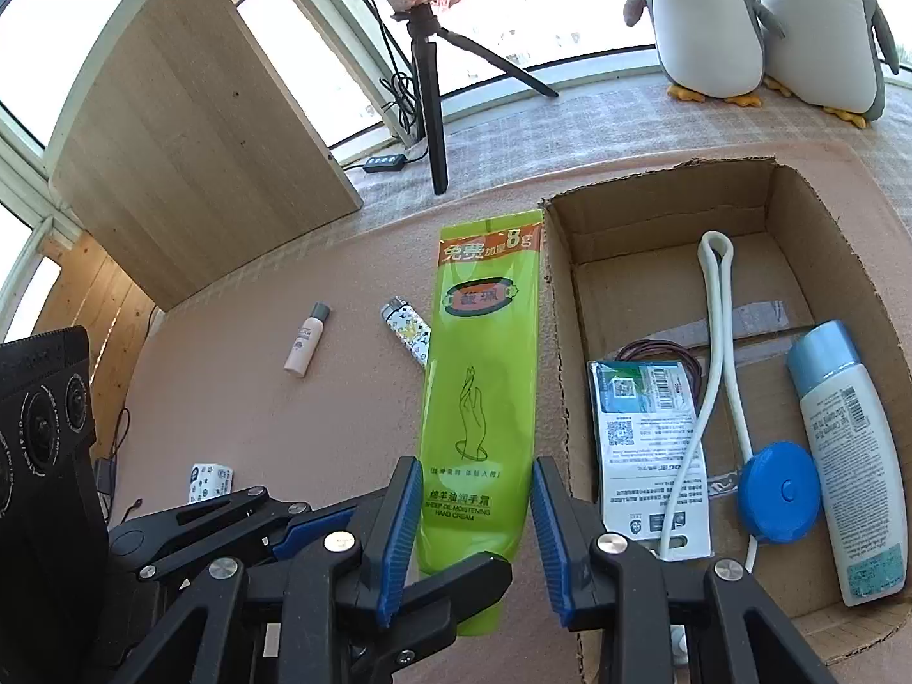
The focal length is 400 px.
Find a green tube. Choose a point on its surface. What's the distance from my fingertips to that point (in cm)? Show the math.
Where the fingertips would meet: pixel (477, 474), depth ~ 12.9 cm
Green tube: pixel (480, 365), depth ~ 12.0 cm
Ahead = object depth - fingertip depth = 12.0 - 12.9 = -0.9 cm
Right of the fingertips ~ 0.1 cm
Down from the fingertips ~ -3.7 cm
Straight-line distance = sqrt(ahead**2 + right**2 + down**2) = sqrt((-0.9)**2 + 0.1**2 + (-3.7)**2) = 3.8 cm
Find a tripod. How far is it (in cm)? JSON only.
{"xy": [427, 111], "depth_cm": 32.0}
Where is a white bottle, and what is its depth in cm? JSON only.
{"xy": [303, 348], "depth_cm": 32.6}
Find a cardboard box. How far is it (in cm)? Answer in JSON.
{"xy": [619, 244], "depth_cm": 23.9}
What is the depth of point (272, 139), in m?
0.342
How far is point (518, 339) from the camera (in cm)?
11.9
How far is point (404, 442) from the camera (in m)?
0.261
